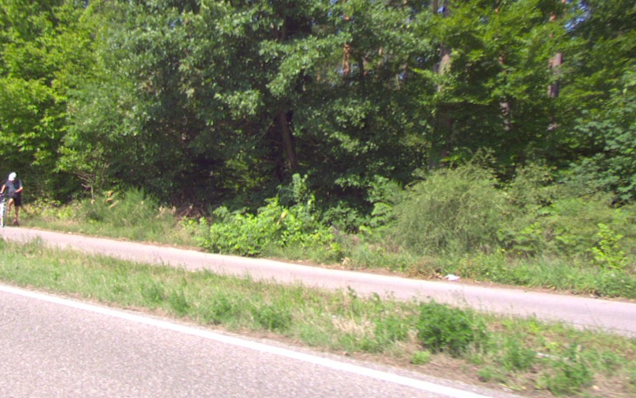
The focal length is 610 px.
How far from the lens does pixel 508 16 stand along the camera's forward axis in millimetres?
12757

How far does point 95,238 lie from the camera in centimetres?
1636

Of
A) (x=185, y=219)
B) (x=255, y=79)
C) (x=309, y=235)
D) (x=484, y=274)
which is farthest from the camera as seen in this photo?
(x=185, y=219)

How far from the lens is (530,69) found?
12.4 metres

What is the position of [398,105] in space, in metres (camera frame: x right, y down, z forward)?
(1.90, -2.23, 15.22)

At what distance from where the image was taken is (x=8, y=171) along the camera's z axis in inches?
881

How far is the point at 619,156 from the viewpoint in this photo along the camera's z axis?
16361 millimetres

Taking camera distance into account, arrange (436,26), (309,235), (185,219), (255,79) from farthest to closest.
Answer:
(185,219), (255,79), (309,235), (436,26)

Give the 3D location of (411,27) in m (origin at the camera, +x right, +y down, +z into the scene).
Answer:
(2.01, -3.66, 13.61)

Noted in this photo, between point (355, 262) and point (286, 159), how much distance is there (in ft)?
19.6

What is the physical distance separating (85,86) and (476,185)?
13017 millimetres

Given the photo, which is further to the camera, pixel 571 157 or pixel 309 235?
pixel 571 157

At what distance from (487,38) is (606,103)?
14.4ft

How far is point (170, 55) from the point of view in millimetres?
13082

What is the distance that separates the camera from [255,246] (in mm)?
13167

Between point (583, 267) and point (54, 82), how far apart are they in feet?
60.0

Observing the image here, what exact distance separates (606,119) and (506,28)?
15.2ft

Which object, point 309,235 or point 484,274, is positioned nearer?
point 484,274

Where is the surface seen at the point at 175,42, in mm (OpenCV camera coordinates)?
(-3216, -3432, 13276)

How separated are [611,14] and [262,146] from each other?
18096 millimetres

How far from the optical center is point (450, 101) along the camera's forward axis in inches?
572

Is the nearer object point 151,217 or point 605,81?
point 605,81

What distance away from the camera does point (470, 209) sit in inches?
487
